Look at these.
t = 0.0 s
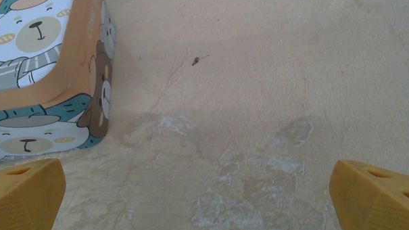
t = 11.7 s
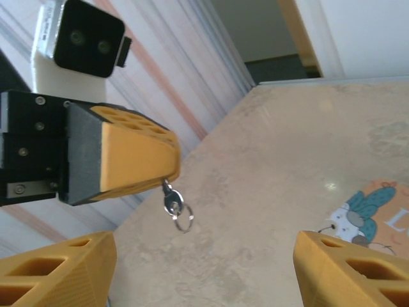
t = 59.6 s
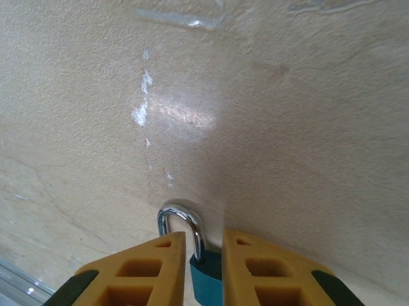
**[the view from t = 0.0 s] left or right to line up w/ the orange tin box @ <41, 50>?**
That's left.

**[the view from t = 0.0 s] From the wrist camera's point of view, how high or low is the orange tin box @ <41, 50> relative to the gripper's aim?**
Go 2.7 centimetres up.

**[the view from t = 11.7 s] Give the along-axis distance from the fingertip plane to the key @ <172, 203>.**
The key @ <172, 203> is 3.9 centimetres ahead.

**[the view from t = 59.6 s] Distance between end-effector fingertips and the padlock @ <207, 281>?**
roughly 1.7 centimetres

